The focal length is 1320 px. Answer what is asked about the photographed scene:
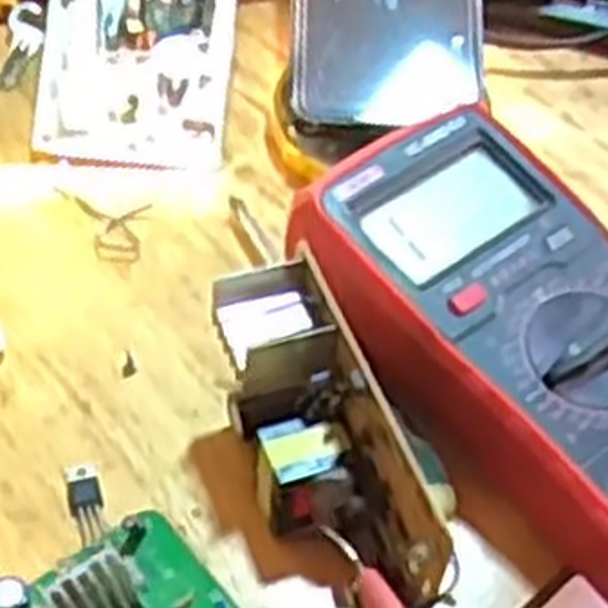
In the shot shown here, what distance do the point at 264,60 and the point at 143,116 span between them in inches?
2.89

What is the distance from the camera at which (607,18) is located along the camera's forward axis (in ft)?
1.884

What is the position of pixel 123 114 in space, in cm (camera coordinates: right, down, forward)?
(-7.0, -7.3, 52.6)

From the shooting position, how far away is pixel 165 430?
452mm

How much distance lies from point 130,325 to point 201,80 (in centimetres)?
10.6

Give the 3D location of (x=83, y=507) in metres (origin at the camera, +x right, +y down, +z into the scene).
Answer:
(-0.071, 0.066, 0.429)

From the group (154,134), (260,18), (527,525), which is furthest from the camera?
(260,18)

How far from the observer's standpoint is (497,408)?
1.364ft

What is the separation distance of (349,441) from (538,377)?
64 millimetres

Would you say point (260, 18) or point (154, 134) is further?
point (260, 18)

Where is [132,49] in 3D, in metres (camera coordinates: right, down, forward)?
(-0.067, -0.099, 0.532)

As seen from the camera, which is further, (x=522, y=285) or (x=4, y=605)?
(x=522, y=285)

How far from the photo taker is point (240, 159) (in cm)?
53.4

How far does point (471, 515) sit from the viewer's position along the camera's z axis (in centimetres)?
44.1

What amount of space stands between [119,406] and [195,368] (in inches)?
1.16

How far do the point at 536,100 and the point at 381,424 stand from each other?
0.221m

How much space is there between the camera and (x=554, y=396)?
1.363ft

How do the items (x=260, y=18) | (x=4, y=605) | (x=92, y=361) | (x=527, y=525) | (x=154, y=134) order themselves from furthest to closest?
(x=260, y=18) → (x=154, y=134) → (x=92, y=361) → (x=527, y=525) → (x=4, y=605)

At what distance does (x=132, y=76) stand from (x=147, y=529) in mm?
195

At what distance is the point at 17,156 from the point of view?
536 millimetres

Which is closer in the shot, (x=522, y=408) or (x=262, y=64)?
(x=522, y=408)

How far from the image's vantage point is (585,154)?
542 millimetres

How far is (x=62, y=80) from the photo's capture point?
525mm
